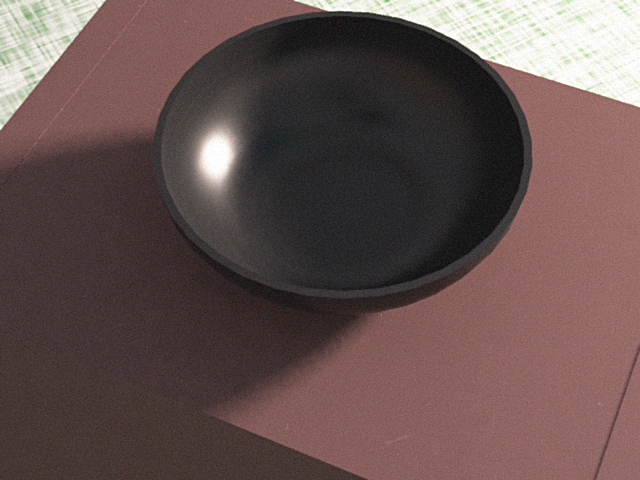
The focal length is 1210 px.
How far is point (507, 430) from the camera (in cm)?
41.9
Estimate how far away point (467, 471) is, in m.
0.41
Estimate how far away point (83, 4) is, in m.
1.18
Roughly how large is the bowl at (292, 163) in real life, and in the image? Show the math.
True size ≈ 13.6 cm
Edges: (153, 163), (531, 163)
Size in the image = 531 − 153 = 378 px
